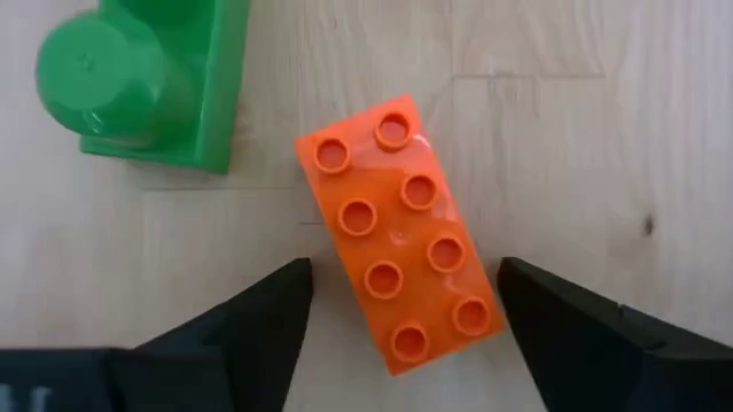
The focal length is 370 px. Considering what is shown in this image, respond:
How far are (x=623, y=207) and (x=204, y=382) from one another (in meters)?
0.12

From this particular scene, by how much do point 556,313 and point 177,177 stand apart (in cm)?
10.3

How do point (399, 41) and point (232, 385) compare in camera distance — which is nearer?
point (232, 385)

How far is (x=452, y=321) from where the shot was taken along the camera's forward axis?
0.08 metres

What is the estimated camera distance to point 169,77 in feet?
0.27

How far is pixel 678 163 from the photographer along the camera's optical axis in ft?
0.35

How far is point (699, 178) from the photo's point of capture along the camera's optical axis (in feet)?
0.35

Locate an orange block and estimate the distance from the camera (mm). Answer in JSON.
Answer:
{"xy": [402, 264], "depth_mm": 83}

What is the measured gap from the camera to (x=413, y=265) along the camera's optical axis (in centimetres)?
8.3

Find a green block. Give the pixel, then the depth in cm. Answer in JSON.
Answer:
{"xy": [148, 75], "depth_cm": 7.6}

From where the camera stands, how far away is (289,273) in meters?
0.09

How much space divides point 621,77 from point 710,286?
6.6 centimetres

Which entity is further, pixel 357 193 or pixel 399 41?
pixel 399 41

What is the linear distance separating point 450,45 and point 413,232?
6.0cm

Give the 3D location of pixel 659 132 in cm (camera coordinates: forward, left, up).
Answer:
(10.8, -8.6, 2.2)

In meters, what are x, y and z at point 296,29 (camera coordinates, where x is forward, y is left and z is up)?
(0.108, 0.020, 0.051)

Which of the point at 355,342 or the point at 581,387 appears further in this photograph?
the point at 355,342

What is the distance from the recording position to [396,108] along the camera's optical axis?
84mm

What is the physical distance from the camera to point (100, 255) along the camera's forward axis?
104 millimetres
